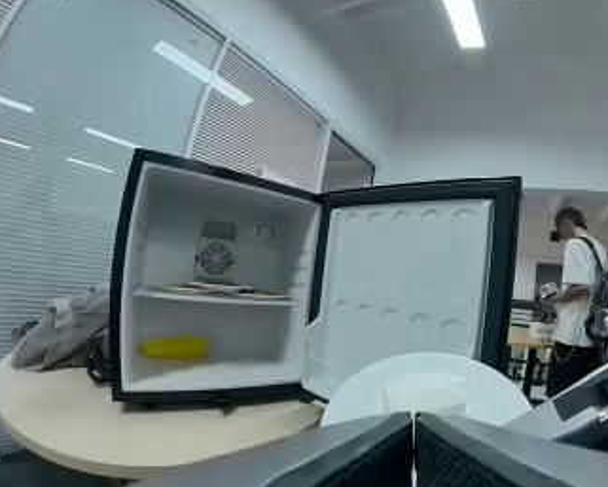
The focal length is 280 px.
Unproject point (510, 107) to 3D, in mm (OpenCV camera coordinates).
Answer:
(1973, -1485, 2269)

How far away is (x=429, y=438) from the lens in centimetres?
7.9

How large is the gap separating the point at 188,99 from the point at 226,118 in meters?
0.278

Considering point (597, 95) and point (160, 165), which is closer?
point (160, 165)

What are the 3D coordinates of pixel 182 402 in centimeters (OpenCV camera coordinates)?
(-25.8, 30.3, 54.2)

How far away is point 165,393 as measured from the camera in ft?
1.738

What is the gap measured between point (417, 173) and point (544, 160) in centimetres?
136.0

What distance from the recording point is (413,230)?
0.466 m

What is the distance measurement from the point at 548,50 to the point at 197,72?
3.094m

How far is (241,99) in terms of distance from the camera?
1.939m

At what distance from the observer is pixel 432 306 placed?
414mm

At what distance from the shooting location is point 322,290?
59.5 cm

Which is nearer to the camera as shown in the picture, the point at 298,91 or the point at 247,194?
the point at 247,194

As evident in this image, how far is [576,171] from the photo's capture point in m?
1.770

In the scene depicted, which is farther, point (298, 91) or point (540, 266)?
point (540, 266)

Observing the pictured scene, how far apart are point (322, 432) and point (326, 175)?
9.873 ft

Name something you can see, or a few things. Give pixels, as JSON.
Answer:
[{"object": "plate", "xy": [357, 396]}]

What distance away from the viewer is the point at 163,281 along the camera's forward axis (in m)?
0.730
